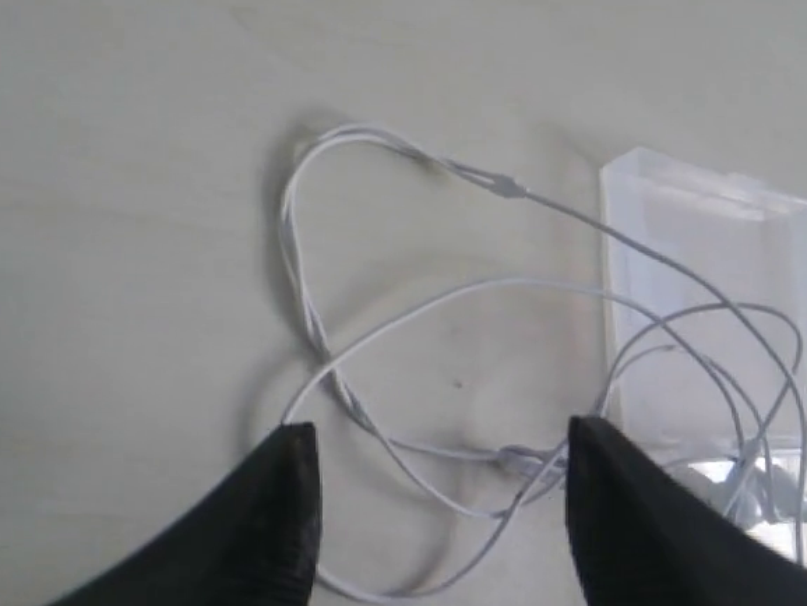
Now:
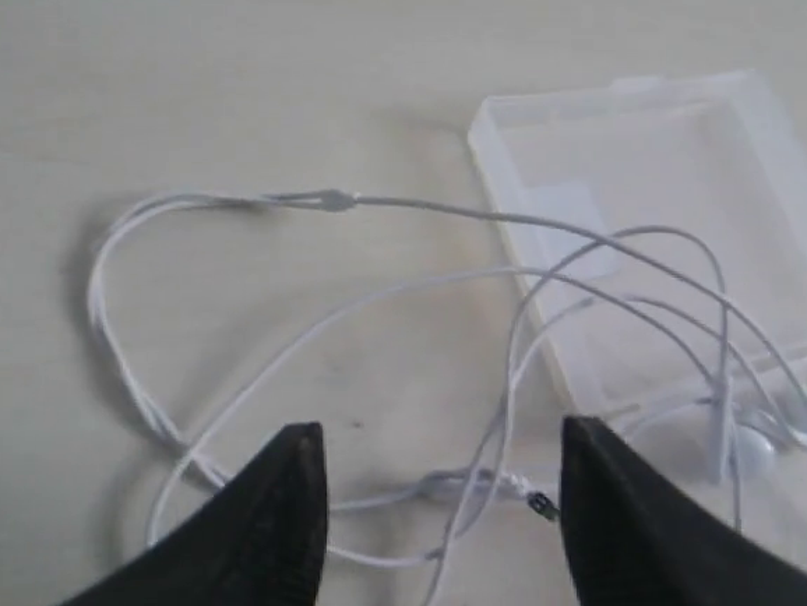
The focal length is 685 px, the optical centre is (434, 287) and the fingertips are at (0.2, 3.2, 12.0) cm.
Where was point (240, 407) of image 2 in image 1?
[377, 337]
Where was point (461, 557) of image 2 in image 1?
[521, 524]
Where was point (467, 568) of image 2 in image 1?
[525, 535]
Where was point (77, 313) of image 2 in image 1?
[271, 204]
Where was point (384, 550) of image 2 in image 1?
[457, 499]
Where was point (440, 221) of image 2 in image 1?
[564, 234]
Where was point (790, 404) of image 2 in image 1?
[776, 483]
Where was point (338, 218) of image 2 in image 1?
[494, 201]
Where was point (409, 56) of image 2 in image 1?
[574, 82]
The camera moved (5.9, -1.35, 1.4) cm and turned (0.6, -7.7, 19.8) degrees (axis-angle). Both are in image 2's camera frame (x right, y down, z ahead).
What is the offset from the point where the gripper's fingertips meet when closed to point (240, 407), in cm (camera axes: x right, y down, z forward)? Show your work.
Match in image 1: (377, 337)
Lens distortion: small
Without the rotation = (377, 337) rotated by (-0.6, 7.7, -19.8) degrees = (489, 345)
Shift in x = 489 - 240 = 249 px
Pixels from centre = 489 - 434 = 55 px
Depth = (focal length * move right - pixels from centre * move ahead) / shift = (685 * 5.9 - 55 * 1.4) / 249 = (4041.5 - 77) / 249 = 3964.5 / 249 = 15.9 cm
Right of the camera = (x - centre x) * depth / focal length = (240 - 434) * 15.9 / 685 = -4.5 cm
Down from the camera = (y - centre y) * depth / focal length = (407 - 287) * 15.9 / 685 = 2.8 cm
Offset = (right, down, depth) - fingertips = (-4.5, 2.8, 15.9) - (0.2, 3.2, 12.0) = (-4.7, -0.4, 3.9) cm
Between the fingers? no
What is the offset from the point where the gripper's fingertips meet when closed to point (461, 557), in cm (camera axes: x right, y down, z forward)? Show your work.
Match in image 1: (521, 524)
Lens distortion: small
Without the rotation = (521, 524) rotated by (-0.6, 7.7, -19.8) degrees = (696, 479)
Shift in x = 696 - 461 = 235 px
Pixels from centre = 696 - 434 = 262 px
Depth = (focal length * move right - pixels from centre * move ahead) / shift = (685 * 5.9 - 262 * 1.4) / 235 = (4041.5 - 366.8) / 235 = 3674.7 / 235 = 15.6 cm
Right of the camera = (x - centre x) * depth / focal length = (461 - 434) * 15.6 / 685 = 0.6 cm
Down from the camera = (y - centre y) * depth / focal length = (557 - 287) * 15.6 / 685 = 6.1 cm
Offset = (right, down, depth) - fingertips = (0.6, 6.1, 15.6) - (0.2, 3.2, 12.0) = (0.4, 2.9, 3.6) cm
Between the fingers? no
